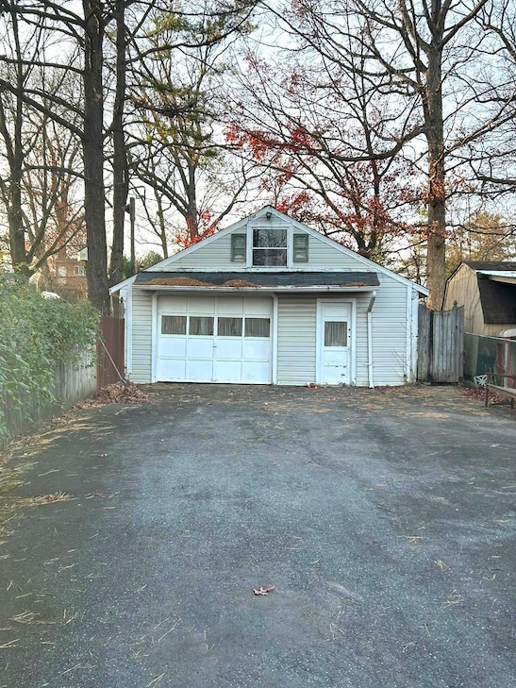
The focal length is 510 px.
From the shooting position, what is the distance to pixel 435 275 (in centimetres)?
1587

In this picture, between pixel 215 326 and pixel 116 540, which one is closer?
pixel 116 540

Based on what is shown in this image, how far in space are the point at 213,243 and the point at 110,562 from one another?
10950mm

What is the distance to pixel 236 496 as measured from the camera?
4.57 meters

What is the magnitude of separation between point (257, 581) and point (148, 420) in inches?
220

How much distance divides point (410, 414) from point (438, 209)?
29.9 ft

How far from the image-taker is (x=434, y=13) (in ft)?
51.3

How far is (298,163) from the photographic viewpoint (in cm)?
1963

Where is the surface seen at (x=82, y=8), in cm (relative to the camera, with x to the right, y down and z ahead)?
(-398, -760, 1147)

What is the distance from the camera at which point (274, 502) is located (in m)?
4.45

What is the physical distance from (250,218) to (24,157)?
31.6ft

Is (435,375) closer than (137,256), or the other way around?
(435,375)

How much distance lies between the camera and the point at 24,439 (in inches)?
263

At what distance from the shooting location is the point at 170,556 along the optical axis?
11.0ft

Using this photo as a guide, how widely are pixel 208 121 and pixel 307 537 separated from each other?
11.9 metres

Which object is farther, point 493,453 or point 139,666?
point 493,453

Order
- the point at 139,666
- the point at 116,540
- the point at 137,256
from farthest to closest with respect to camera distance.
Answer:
the point at 137,256
the point at 116,540
the point at 139,666

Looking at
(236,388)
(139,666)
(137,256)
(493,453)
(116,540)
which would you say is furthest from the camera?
(137,256)

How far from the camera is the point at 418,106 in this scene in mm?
17172

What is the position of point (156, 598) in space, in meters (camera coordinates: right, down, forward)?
(-0.57, 1.42, 2.83)

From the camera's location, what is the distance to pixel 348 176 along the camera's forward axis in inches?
784

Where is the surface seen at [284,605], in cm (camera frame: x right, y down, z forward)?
(14, 143, 280)

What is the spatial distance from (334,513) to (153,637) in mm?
2058
